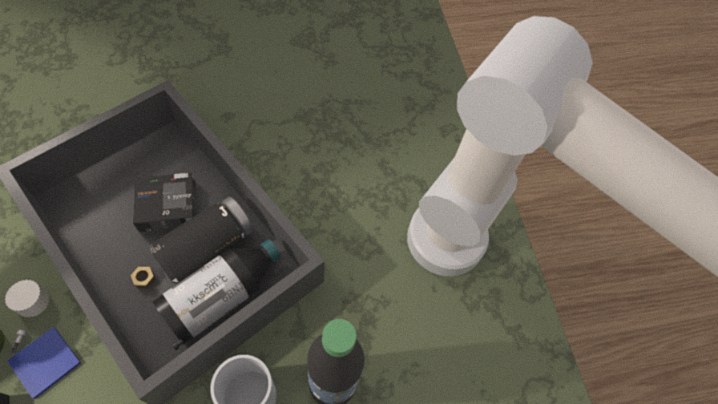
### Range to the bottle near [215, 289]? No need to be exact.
64 centimetres.

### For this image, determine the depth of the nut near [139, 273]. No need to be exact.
71 centimetres.

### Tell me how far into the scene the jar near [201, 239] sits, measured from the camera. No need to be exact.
68 centimetres.

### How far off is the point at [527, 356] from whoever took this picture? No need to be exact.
70 centimetres.

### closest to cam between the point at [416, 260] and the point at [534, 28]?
The point at [534, 28].

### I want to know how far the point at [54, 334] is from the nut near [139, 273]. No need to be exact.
12 centimetres.

